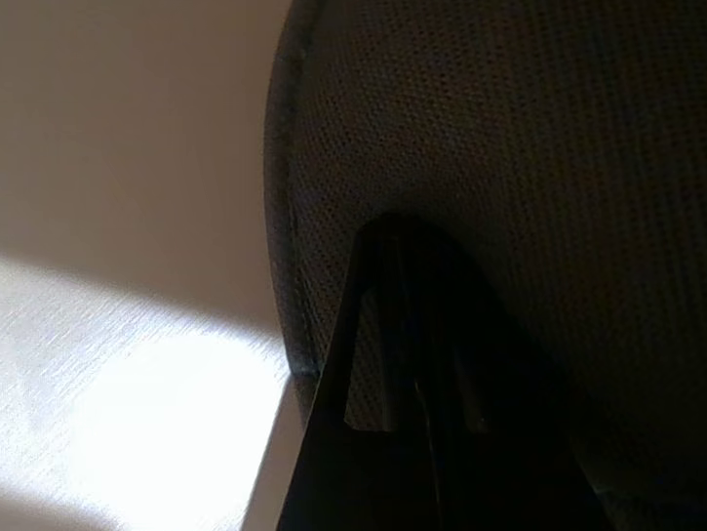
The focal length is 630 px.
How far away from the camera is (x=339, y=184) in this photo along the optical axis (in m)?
0.118

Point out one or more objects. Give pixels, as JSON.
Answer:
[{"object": "slippers", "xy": [557, 150]}]

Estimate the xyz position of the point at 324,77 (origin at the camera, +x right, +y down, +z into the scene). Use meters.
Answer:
(-0.006, -0.036, 0.119)

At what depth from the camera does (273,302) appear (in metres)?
0.125

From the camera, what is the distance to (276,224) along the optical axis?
122 millimetres

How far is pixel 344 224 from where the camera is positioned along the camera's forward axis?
11.9 centimetres

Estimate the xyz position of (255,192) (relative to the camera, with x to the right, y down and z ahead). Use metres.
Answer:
(-0.020, -0.015, 0.126)

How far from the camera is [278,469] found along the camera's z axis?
0.124m

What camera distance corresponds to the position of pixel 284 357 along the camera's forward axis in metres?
0.124

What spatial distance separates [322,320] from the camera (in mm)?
121

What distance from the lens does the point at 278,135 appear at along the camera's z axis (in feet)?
0.406
